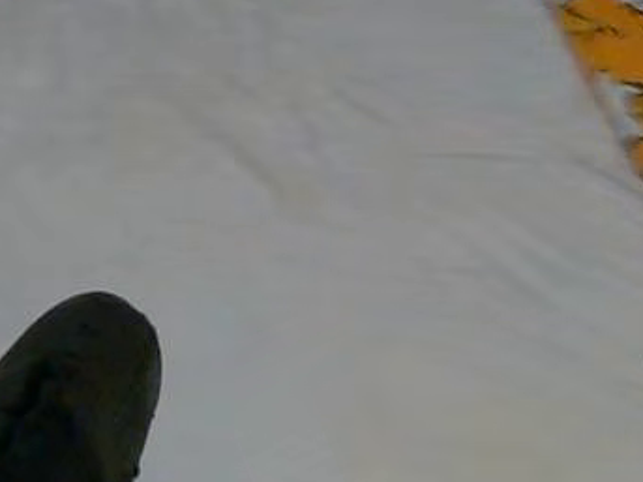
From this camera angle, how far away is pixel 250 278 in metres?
0.43

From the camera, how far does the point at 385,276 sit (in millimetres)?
434

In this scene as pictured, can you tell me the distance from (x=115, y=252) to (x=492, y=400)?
0.756 feet

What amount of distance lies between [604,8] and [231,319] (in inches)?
24.08

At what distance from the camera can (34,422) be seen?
0.07 m

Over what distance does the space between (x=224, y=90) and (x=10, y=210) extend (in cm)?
22.1

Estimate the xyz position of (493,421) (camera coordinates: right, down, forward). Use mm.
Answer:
(79, 83, 343)

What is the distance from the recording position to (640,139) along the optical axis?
56.3 cm

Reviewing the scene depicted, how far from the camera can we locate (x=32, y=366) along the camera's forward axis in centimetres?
7.6

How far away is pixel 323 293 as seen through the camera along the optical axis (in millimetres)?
419

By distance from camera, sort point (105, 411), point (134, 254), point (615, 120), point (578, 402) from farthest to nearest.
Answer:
point (615, 120), point (134, 254), point (578, 402), point (105, 411)

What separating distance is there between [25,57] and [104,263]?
0.33 m

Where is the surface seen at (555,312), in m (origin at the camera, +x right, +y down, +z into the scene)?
(0.127, 0.039, 0.408)

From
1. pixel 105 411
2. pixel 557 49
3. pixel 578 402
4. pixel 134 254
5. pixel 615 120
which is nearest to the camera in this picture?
pixel 105 411

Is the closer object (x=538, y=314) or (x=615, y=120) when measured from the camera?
(x=538, y=314)

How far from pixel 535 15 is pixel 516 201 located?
0.40m

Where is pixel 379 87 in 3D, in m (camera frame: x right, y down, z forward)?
(0.050, -0.131, 0.656)

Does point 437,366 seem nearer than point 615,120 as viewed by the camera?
Yes

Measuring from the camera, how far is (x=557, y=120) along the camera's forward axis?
60.7 cm

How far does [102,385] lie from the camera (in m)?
0.08

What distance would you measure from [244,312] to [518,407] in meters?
0.15

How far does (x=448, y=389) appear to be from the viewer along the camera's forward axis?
36.0 cm

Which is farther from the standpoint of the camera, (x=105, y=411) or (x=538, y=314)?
(x=538, y=314)
